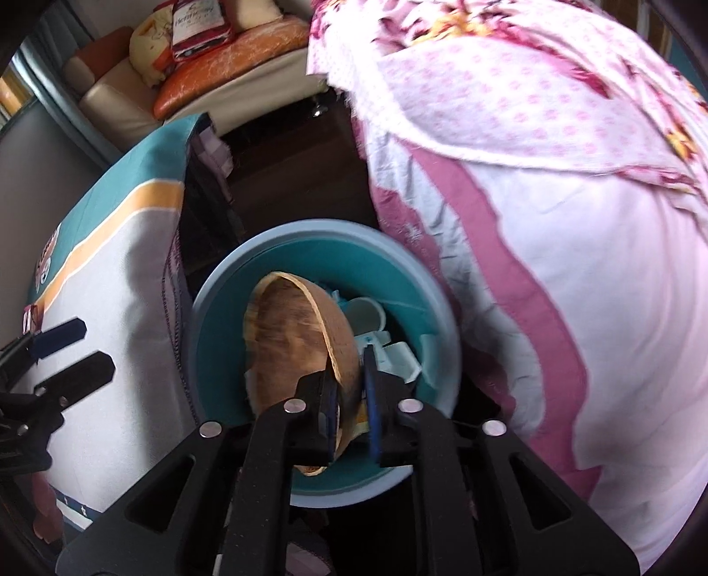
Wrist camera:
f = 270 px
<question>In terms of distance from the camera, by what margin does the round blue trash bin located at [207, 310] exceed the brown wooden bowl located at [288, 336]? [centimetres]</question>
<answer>Around 7.2 cm.</answer>
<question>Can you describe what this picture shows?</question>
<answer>A black gripper holds a brown bowl over a round teal tub with pale plastic items inside, between fabric-covered surfaces and with a sofa in the background.</answer>
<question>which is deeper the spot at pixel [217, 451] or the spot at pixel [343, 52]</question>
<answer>The spot at pixel [343, 52].</answer>
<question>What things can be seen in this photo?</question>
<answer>Gripper, brown bowl, teal tub, pale plastic items, fabric covers, sofa, cushions</answer>
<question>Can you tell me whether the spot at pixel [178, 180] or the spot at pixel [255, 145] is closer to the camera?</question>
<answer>The spot at pixel [178, 180].</answer>
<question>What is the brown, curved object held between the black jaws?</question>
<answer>A wooden-looking bowl</answer>
